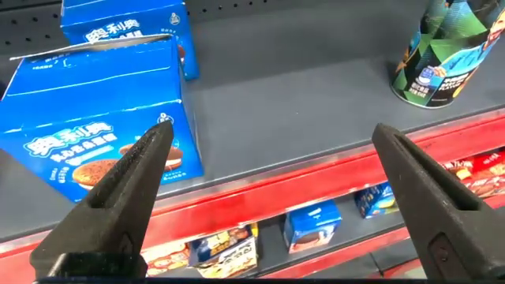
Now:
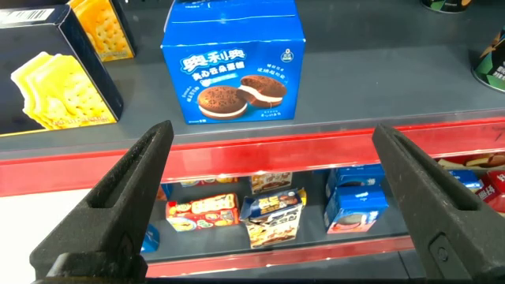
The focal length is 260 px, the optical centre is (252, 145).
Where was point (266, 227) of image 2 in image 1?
[220, 266]
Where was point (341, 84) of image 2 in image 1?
[256, 122]
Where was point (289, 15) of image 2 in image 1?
[163, 68]
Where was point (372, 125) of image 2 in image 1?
[293, 169]
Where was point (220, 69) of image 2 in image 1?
[86, 146]
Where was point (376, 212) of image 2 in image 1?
[332, 226]
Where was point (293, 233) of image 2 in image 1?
[254, 262]
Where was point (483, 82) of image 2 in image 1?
[402, 98]
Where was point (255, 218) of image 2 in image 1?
[204, 263]
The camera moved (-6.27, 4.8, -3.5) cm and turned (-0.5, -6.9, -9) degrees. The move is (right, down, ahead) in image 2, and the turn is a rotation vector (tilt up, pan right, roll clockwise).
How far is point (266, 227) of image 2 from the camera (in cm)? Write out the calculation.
Same point in image 1: (220, 266)
Lens distortion: small
Without the rotation = (220, 266) rotated by (0.5, 6.9, 9) degrees = (233, 258)
Disparity in x = 233 - 266 = -33 px
Pixels from centre = 233 - 252 = -19 px
Depth = (focal length * move right - pixels from centre * move ahead) / disparity = (260 * (-6.27) - (-19) * (-3.5)) / (-33) = (-1630.2 - 66.5) / (-33) = -1696.7 / (-33) = 51.4 cm
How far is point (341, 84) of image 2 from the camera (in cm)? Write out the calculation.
Same point in image 1: (256, 122)
Lens distortion: small
Without the rotation = (256, 122) rotated by (0.5, 6.9, 9) degrees = (291, 123)
Disparity in x = 291 - 341 = -50 px
Pixels from centre = 291 - 252 = 39 px
Depth = (focal length * move right - pixels from centre * move ahead) / disparity = (260 * (-6.27) - 39 * (-3.5)) / (-50) = (-1630.2 - (-136.5)) / (-50) = -1493.7 / (-50) = 29.9 cm
